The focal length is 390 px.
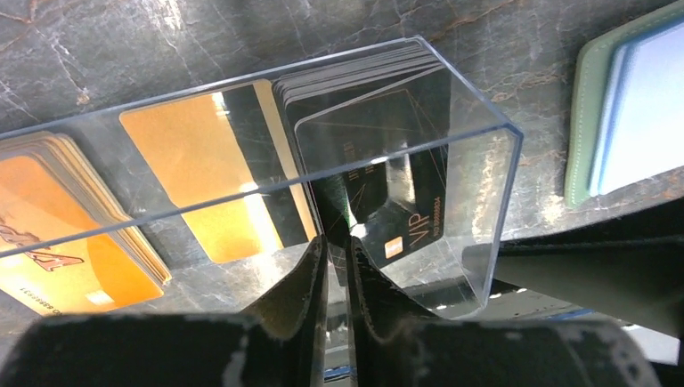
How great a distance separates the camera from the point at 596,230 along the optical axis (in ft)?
0.400

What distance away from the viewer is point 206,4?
118mm

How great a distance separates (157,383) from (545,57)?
0.172 meters

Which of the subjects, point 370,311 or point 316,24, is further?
point 316,24

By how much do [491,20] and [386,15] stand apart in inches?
1.57

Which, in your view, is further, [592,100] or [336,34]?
[592,100]

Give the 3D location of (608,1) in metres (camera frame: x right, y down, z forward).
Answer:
(0.100, -0.072, 0.143)

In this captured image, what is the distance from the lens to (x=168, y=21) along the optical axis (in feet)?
0.392

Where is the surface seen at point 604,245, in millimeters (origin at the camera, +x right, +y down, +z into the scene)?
(80, 16, 116)

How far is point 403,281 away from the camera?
0.244m

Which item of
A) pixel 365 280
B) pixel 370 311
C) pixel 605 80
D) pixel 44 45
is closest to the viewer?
pixel 370 311

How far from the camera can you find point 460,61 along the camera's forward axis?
148 millimetres

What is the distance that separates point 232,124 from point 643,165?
8.19 inches

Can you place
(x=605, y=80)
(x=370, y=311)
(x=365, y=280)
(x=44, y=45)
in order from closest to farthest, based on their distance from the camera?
(x=370, y=311) < (x=365, y=280) < (x=44, y=45) < (x=605, y=80)

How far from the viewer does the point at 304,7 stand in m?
0.125

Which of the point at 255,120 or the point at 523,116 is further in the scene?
the point at 523,116

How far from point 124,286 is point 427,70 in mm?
158

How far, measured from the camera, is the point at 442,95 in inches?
4.79

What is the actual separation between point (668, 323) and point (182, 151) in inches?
6.85

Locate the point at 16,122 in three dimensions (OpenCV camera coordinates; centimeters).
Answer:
(-11.1, -2.4, 13.1)

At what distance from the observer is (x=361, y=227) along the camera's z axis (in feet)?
0.481

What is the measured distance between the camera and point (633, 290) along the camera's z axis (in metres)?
0.123

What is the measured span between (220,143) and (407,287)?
0.553ft
